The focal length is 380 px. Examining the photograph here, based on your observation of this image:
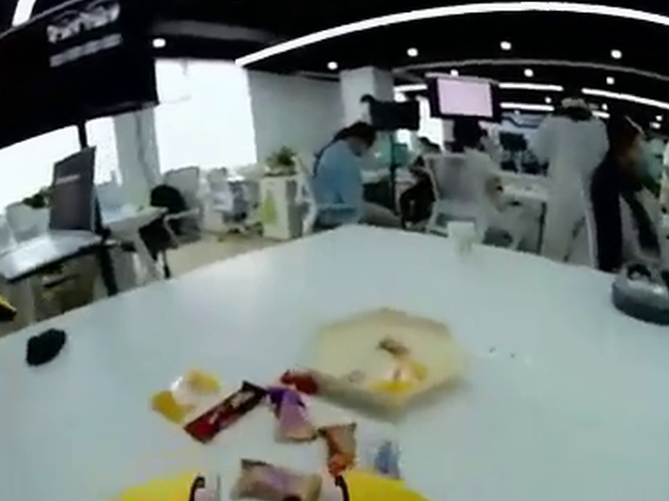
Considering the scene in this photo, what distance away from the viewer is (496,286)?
72.9cm

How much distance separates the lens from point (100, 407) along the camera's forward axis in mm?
355

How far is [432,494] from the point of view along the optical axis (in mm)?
260

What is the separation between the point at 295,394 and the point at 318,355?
0.096m

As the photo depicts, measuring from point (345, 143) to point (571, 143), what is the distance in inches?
59.67

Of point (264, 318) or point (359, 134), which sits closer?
point (264, 318)

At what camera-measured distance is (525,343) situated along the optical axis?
503 mm

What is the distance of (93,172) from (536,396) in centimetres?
98.8

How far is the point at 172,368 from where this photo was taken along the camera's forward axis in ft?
1.473

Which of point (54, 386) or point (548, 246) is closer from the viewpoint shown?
point (54, 386)

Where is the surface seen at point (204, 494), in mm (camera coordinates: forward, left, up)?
(79, 32, -64)

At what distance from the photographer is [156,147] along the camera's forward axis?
4.613 meters

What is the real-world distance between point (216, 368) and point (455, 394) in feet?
0.986

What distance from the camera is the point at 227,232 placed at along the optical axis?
4697mm

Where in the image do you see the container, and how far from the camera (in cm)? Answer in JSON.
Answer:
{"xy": [382, 361], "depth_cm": 46.3}

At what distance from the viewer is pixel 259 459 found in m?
0.303

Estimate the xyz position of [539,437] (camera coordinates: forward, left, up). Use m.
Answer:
(0.313, -0.221, -0.179)

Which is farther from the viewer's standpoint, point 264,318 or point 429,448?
point 264,318
